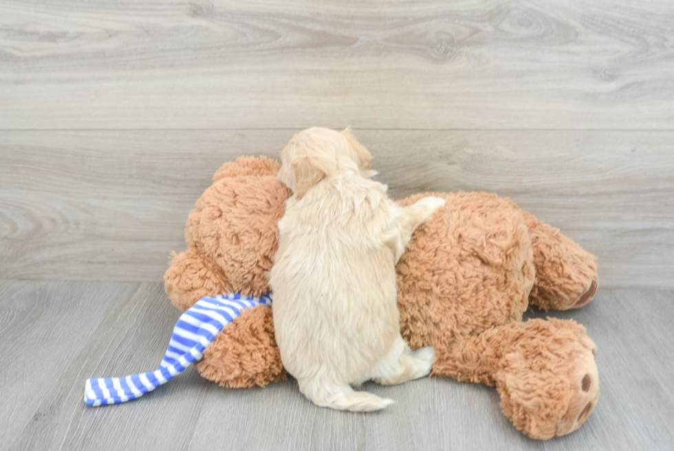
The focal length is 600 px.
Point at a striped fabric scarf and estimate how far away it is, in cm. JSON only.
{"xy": [177, 350], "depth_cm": 60.2}
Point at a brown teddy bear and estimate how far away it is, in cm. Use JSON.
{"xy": [432, 293], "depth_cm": 59.5}
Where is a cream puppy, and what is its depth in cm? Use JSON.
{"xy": [342, 274], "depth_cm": 55.0}
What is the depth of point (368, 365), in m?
0.57
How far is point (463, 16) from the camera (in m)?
0.64
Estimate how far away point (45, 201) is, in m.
0.77
